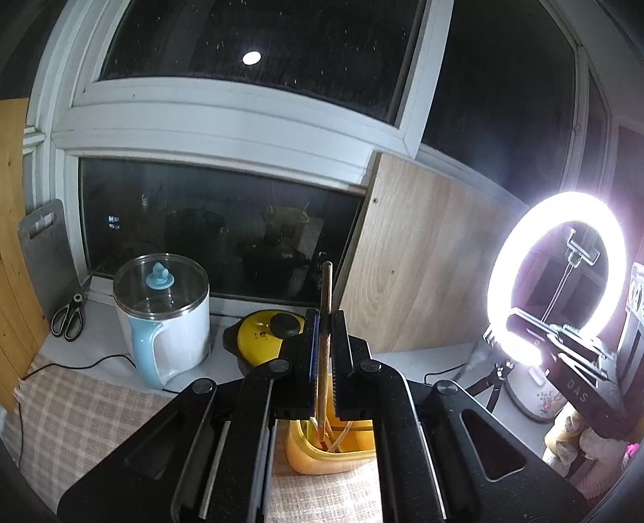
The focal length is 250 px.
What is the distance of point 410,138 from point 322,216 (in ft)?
0.757

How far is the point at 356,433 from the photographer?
1.012 feet

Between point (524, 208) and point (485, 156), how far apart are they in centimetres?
29.9

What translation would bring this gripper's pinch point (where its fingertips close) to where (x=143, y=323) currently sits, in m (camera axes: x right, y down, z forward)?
(-0.235, 0.056, 0.124)

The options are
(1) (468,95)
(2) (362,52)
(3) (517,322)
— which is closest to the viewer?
(3) (517,322)

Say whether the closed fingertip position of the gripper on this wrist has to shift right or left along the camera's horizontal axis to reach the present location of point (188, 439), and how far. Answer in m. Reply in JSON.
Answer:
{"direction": "left", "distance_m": 0.034}

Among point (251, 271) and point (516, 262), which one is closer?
point (516, 262)

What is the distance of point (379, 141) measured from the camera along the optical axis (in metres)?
0.391

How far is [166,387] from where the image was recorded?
303mm

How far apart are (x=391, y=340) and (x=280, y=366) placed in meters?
0.514

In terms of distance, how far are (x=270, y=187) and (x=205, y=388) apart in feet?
1.370

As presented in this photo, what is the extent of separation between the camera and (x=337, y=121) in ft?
1.177

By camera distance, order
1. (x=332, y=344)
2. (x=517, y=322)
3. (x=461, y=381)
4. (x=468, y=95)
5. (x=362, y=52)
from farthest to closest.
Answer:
(x=461, y=381), (x=468, y=95), (x=362, y=52), (x=517, y=322), (x=332, y=344)

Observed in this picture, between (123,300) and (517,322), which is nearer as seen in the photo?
(517,322)

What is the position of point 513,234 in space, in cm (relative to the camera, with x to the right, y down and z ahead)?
(22.8, -2.4, 23.2)

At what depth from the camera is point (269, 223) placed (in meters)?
0.478

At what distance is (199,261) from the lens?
0.480m

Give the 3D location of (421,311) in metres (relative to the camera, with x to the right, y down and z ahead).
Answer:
(0.224, 0.131, 0.526)

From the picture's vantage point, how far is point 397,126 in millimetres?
392

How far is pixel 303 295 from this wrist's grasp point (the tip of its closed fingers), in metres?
0.453

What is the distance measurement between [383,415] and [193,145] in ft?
1.318

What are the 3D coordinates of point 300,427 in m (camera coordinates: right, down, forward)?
(-0.022, 0.176, 0.207)

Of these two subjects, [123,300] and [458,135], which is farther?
[458,135]

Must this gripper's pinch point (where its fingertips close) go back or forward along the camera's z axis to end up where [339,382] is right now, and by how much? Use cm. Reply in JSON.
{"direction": "back", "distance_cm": 5.7}

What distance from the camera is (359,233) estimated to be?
0.424 m

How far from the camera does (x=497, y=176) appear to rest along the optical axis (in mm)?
538

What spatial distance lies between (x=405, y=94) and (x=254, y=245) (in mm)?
419
